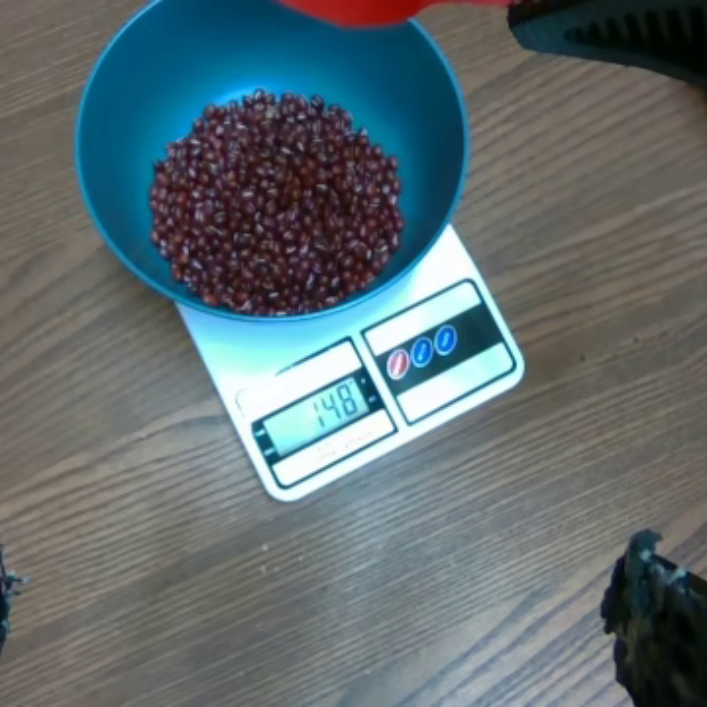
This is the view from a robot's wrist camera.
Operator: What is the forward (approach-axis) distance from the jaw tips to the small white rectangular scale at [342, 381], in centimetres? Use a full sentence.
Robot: Ignoring sideways offset, the small white rectangular scale at [342, 381] is ahead of the fingertips along the tool axis by 22 centimetres.
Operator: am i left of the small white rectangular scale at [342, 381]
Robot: yes
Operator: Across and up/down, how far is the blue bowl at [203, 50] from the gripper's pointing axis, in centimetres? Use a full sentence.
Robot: The alignment correction needed for the blue bowl at [203, 50] in the gripper's frame is 6 centimetres to the left and 7 centimetres up.
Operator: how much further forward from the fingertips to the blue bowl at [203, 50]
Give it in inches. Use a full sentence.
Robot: Along where the gripper points, the separation between its tips and the blue bowl at [203, 50] is 11 inches.
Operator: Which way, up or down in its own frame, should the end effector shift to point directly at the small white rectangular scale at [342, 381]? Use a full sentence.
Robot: To aim directly at the small white rectangular scale at [342, 381], the end effector must shift, in its own frame, down.
